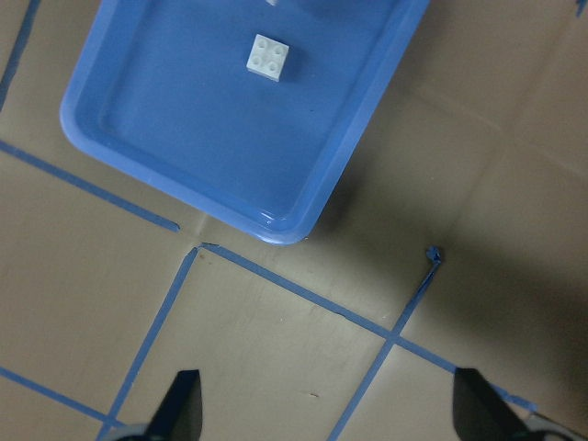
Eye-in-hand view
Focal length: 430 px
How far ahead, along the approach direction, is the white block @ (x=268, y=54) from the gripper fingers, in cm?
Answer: About 26.5 cm
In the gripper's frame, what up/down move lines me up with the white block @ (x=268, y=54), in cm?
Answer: 18.7 cm up
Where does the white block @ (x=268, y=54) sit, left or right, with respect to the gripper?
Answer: Left
